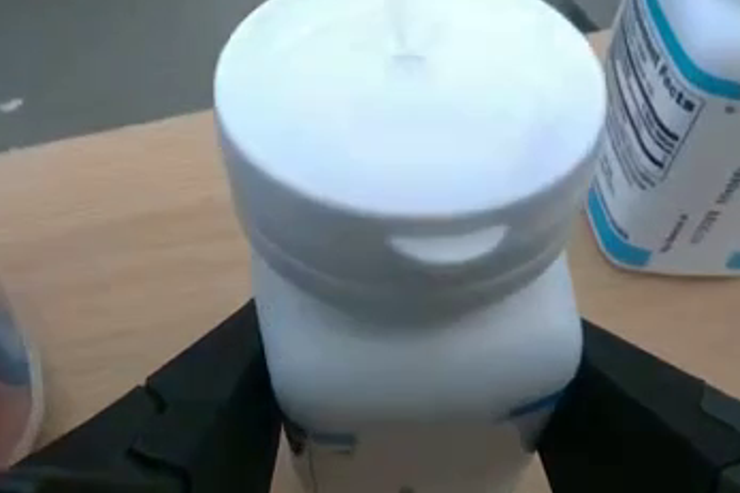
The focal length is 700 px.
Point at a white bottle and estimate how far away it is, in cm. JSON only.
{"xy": [414, 86], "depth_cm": 7.1}
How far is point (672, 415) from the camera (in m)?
0.068
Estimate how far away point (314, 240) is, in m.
0.067
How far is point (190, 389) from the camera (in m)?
0.073
